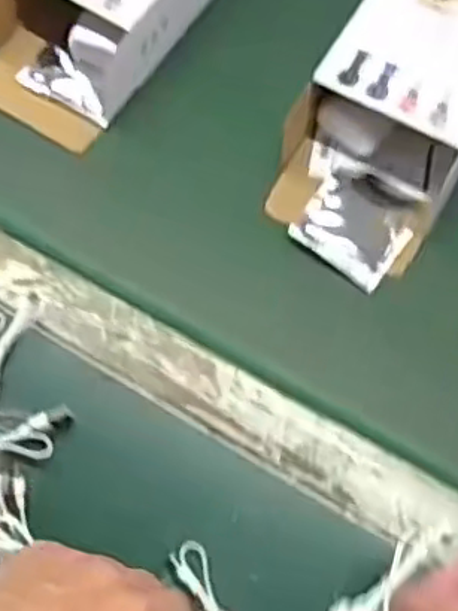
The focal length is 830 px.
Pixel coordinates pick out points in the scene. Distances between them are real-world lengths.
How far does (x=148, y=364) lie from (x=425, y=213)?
0.19m

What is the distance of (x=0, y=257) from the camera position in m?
0.50

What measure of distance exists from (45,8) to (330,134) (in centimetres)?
20.3

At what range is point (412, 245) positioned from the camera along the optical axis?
0.51 metres

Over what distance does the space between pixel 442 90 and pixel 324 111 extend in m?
0.07

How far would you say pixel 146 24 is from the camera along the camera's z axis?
1.733 ft

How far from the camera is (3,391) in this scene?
1.488 ft

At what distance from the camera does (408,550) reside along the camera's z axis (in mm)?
386

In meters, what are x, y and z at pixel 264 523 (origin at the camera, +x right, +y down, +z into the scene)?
(0.021, 0.131, 0.501)

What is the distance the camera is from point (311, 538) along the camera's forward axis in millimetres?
496

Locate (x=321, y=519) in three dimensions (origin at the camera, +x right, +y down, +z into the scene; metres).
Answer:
(0.054, 0.126, 0.495)

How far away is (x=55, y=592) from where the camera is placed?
0.32m

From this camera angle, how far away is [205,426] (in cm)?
45.9

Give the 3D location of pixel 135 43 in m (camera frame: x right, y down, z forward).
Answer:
(-0.060, -0.165, 0.524)

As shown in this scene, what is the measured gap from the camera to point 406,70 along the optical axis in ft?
1.66

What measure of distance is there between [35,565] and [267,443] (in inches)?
6.27
